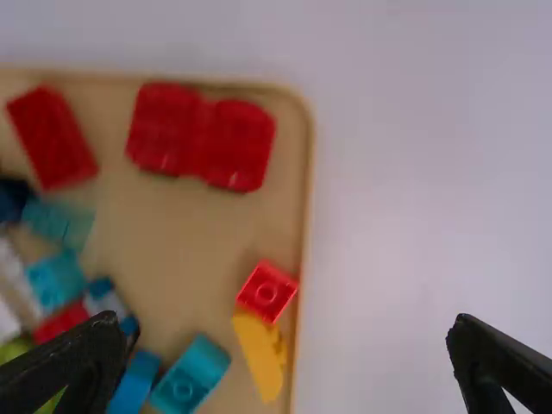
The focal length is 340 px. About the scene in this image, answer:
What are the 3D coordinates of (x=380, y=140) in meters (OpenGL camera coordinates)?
(0.070, 0.050, -0.241)

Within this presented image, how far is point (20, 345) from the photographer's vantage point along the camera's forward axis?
0.236 m

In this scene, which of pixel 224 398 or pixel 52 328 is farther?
pixel 224 398

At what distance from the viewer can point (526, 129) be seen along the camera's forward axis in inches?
9.38

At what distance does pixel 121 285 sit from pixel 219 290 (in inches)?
2.93

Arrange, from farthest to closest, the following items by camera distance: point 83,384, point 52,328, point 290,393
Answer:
point 290,393 → point 52,328 → point 83,384

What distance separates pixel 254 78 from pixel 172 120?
61 millimetres

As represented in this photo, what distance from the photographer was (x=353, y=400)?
0.258 metres

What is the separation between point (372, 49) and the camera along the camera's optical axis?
23.6 cm

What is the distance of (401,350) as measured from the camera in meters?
0.254

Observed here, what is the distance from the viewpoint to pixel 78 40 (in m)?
0.239

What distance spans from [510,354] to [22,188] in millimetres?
280

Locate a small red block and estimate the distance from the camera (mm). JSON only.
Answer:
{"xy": [267, 291], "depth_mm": 231}

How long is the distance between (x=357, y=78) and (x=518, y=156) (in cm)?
12.9

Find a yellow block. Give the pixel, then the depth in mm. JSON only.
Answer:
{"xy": [258, 355], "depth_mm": 222}

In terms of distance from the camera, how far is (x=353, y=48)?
0.236 metres

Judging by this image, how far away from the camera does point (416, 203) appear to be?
0.244 metres

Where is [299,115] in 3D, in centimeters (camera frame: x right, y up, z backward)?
(1.1, 6.6, -23.4)

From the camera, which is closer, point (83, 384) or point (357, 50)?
point (83, 384)
